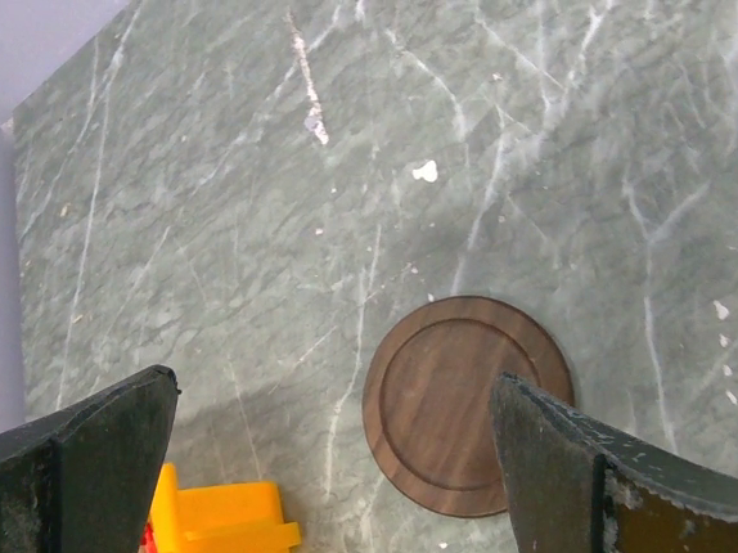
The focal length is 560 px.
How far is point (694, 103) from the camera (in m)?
0.21
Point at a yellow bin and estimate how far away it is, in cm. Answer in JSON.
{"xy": [226, 539], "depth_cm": 21.3}
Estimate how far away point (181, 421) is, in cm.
31.2
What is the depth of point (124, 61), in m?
0.42
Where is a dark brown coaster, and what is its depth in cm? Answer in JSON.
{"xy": [468, 337], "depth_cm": 23.2}
